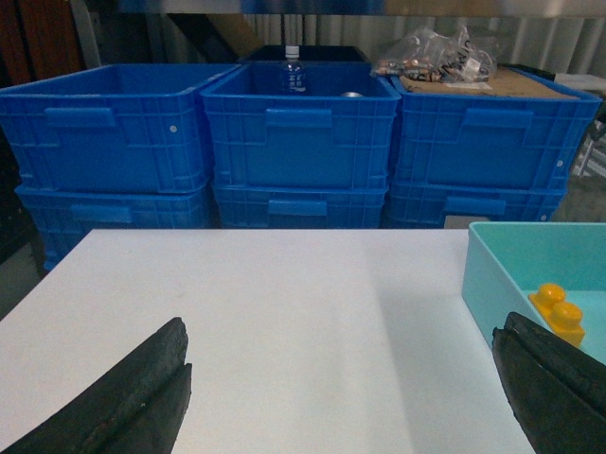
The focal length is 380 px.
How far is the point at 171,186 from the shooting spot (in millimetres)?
626

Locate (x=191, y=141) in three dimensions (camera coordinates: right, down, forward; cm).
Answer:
(-19.2, -15.2, 60.9)

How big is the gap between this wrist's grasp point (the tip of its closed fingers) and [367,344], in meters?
0.343

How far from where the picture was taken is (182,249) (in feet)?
1.941

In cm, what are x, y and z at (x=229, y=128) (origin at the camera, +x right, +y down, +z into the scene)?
(-13.3, -17.6, 61.7)

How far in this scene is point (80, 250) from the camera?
1.921ft

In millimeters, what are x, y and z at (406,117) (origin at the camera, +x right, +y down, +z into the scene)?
(157, -199, 639)

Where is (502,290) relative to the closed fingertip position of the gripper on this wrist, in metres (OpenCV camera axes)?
(0.179, 0.031, 0.277)

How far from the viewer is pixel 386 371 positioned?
393mm

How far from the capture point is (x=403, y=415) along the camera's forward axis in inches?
13.70

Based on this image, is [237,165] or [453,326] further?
[237,165]

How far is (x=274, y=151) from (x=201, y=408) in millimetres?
413

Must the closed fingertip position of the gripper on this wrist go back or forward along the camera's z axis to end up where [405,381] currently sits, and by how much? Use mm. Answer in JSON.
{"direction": "forward", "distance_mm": 281}

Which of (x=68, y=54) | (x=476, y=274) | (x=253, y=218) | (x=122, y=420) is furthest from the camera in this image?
(x=68, y=54)

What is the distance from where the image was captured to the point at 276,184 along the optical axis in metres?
0.668

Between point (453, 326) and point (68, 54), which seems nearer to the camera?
point (453, 326)

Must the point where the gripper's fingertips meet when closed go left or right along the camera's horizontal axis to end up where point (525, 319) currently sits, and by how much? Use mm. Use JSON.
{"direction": "right", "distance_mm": 44}

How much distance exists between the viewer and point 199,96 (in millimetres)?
603

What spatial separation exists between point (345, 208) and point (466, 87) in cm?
35.7

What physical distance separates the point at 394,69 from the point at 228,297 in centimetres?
58.1

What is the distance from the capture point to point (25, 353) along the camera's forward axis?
41.1 cm

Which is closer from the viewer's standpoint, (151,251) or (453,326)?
(453,326)

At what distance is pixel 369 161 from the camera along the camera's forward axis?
642 millimetres

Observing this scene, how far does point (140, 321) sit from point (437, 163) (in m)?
0.531

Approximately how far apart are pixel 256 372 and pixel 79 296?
27.4 cm

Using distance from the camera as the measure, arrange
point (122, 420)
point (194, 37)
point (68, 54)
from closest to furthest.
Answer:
point (122, 420), point (68, 54), point (194, 37)

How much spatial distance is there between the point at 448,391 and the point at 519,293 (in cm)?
11.7
